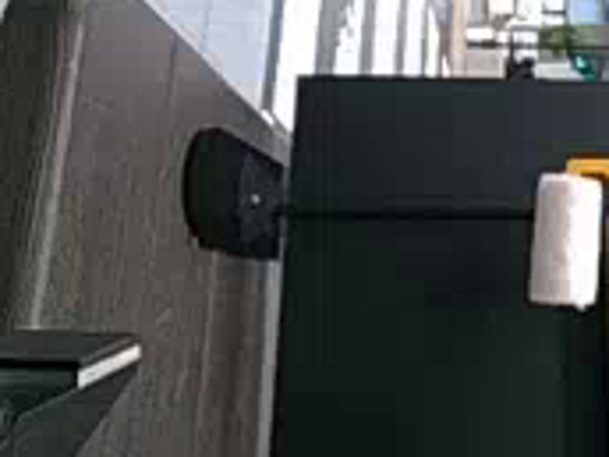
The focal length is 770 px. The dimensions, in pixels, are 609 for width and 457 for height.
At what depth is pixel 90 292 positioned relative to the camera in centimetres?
42.4

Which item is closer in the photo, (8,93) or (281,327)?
(8,93)

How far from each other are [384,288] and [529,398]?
140 mm

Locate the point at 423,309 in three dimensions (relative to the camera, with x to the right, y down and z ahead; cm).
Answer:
(9.4, 6.4, 60.3)

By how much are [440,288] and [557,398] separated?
0.401 feet

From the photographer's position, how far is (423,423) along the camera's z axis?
23.34 inches

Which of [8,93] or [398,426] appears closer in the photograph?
[8,93]

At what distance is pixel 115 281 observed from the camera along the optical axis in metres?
0.445

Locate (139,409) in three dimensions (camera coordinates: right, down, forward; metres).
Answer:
(-0.091, 0.103, 0.481)

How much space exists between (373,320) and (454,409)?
92 mm

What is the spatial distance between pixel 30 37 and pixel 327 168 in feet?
0.951

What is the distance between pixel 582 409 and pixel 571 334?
56 millimetres

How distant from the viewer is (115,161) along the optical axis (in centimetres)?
43.8

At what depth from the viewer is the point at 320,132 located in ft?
2.116

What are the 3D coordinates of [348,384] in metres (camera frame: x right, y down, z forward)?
(0.037, 0.120, 0.610)

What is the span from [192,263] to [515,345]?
24.7 cm

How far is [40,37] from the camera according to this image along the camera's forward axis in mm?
394

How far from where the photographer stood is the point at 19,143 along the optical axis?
387 mm

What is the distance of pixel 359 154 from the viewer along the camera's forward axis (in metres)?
0.635

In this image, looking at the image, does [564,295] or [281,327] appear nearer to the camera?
[564,295]

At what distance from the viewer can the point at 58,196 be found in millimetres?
392
